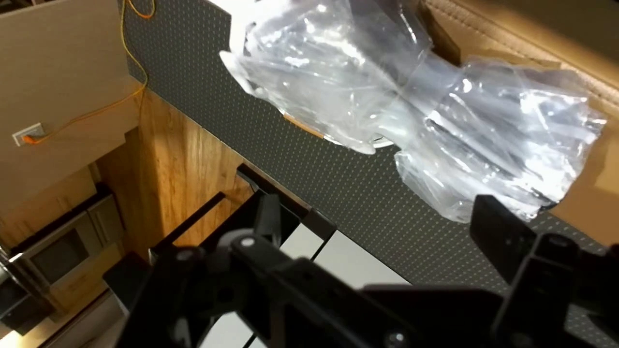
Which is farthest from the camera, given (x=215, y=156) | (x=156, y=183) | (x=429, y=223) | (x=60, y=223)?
(x=60, y=223)

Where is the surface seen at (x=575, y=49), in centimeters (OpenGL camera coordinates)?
(15.0, 7.1, -20.1)

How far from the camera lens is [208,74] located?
145.4cm

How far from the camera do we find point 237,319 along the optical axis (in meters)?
1.23

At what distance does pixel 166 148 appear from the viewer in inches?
80.72

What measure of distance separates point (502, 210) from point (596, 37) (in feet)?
0.47

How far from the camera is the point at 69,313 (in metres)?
3.72

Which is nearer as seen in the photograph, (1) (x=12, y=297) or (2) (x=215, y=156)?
(2) (x=215, y=156)

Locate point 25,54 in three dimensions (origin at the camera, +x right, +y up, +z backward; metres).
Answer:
(-1.076, 0.454, -1.337)

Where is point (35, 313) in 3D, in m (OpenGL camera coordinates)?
(-2.643, -1.334, -3.401)

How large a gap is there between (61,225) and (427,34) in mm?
3331

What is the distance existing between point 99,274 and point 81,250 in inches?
25.15

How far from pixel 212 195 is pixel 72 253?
6.274ft

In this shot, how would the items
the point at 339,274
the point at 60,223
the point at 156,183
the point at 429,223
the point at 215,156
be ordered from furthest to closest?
the point at 60,223 > the point at 156,183 > the point at 215,156 > the point at 339,274 > the point at 429,223

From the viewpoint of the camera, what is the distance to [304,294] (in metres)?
0.09

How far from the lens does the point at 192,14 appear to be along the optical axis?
1319mm

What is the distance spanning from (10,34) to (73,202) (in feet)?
6.33

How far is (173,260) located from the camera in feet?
0.34

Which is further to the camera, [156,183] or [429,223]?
[156,183]

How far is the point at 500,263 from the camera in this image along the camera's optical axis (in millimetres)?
138

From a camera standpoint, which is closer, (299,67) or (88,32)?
(299,67)

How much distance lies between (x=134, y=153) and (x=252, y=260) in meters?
2.52

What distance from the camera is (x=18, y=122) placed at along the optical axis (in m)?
1.46
